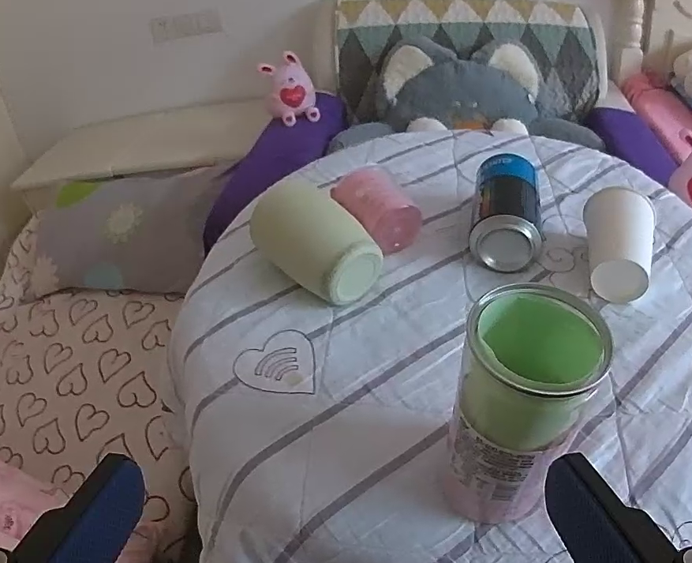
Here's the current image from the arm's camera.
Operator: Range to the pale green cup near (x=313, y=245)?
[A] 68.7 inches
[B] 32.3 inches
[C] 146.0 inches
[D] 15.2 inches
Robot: [D] 15.2 inches
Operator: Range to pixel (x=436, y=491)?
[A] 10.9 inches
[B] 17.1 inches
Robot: [A] 10.9 inches
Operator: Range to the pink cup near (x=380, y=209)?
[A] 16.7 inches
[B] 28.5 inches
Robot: [A] 16.7 inches
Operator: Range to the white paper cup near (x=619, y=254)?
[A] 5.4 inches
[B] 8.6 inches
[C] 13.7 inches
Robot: [C] 13.7 inches
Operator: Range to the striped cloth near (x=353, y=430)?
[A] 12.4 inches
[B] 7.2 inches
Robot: [A] 12.4 inches
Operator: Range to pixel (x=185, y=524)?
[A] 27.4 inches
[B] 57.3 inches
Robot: [A] 27.4 inches
